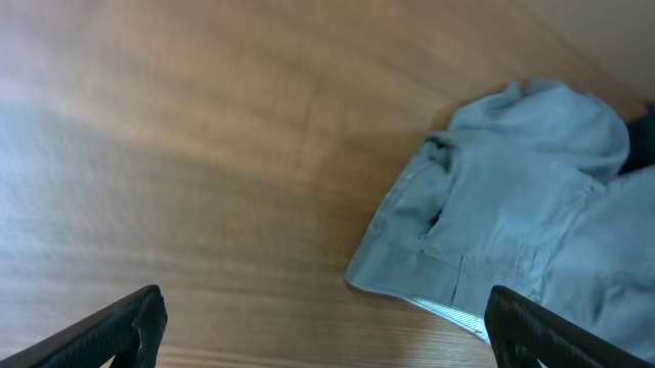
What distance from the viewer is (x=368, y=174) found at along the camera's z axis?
297 mm

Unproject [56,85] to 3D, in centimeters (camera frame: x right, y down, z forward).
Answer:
(-16.5, -6.1, 20.0)

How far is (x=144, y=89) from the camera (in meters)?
0.223

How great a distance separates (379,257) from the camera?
10.77 inches

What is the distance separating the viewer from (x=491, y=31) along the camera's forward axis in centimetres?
45.5

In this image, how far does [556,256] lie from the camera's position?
1.238 feet

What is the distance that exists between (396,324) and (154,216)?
0.669 ft

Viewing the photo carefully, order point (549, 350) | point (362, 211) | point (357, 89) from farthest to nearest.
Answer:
point (357, 89)
point (362, 211)
point (549, 350)

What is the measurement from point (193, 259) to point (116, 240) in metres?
0.046

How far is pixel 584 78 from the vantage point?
566 millimetres

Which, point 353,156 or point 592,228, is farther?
point 592,228

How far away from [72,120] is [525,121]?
416 mm

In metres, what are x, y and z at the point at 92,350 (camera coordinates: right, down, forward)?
(-0.048, 0.034, 0.067)

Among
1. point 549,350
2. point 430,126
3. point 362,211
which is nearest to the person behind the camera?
point 549,350

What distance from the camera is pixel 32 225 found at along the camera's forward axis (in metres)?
0.179

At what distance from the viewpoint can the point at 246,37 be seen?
0.270 m

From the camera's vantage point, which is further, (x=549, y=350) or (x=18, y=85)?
(x=18, y=85)

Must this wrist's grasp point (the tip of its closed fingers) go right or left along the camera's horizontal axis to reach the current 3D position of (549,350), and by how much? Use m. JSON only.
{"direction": "right", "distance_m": 0.047}

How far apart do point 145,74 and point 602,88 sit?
725 mm

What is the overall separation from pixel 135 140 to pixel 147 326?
0.163 m

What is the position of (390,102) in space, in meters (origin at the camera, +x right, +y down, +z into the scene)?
(0.062, -0.082, 0.331)

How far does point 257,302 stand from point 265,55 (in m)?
0.193

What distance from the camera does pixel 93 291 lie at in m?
0.185

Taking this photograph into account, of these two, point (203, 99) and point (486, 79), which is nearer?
point (203, 99)

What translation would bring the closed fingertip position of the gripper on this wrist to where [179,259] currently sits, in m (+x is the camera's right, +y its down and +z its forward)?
(-0.093, 0.014, 0.115)

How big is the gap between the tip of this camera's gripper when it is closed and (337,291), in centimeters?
16.9

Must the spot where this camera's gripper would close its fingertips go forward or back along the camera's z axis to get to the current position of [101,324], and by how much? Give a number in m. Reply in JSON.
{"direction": "back", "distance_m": 0.026}
